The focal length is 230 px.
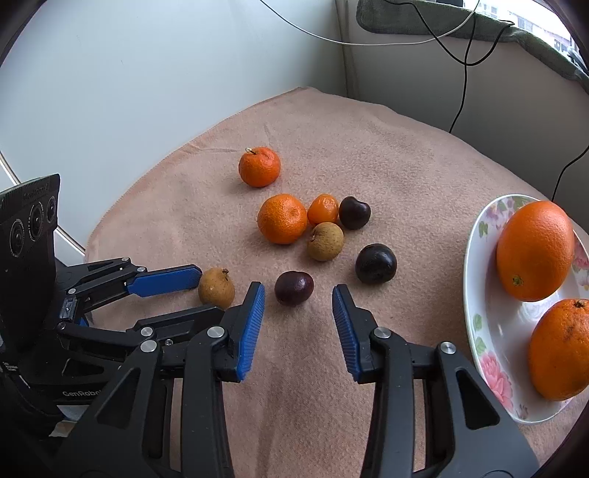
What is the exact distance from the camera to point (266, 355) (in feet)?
0.40

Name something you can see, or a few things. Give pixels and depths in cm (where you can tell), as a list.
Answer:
- dark plum (293, 288): 12.9 cm
- pink cloth (405, 147): 21.4 cm
- white wall (147, 74): 18.7 cm
- floral plate (490, 331)
- larger tangerine (282, 218): 15.5 cm

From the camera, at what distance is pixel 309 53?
0.33 m

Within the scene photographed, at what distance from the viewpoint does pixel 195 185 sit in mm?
235

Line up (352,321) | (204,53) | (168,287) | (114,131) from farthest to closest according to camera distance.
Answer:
(204,53), (114,131), (168,287), (352,321)

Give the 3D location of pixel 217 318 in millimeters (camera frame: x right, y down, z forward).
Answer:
(-46, 50, 120)

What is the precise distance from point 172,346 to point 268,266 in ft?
0.32

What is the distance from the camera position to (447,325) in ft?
0.36

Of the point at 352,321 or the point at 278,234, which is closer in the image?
the point at 352,321

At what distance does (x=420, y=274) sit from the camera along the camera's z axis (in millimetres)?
137

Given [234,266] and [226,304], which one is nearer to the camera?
[226,304]

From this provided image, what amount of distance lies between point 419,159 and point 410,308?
0.15 meters

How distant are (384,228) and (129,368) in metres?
0.17

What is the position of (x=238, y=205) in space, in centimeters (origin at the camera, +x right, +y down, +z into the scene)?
(-5.3, -2.5, 20.4)

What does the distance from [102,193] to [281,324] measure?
29.8 centimetres

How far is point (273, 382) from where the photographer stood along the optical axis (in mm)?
112

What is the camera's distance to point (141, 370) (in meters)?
0.05

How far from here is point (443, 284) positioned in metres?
0.13
